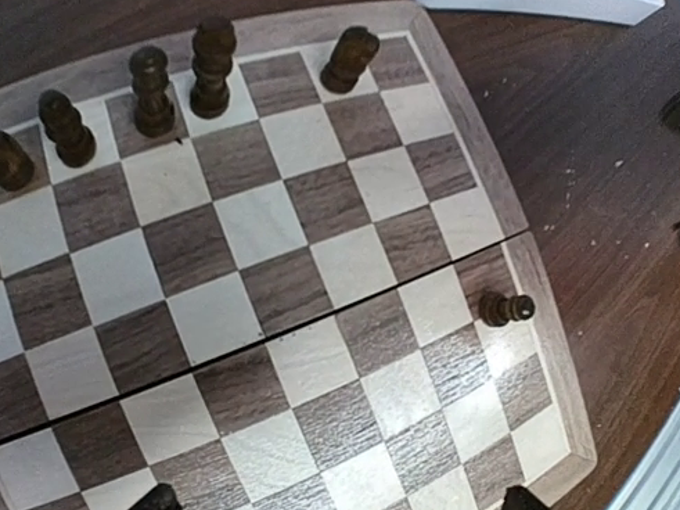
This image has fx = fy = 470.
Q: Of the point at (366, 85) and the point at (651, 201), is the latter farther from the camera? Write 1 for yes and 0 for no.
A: 1
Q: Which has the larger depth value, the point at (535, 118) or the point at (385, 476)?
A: the point at (535, 118)
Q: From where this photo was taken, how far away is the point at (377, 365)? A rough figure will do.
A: 19 cm
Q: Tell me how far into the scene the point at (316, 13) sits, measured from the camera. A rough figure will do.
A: 21 cm
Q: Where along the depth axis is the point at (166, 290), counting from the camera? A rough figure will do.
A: 17 cm
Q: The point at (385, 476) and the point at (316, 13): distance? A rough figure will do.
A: 22 cm
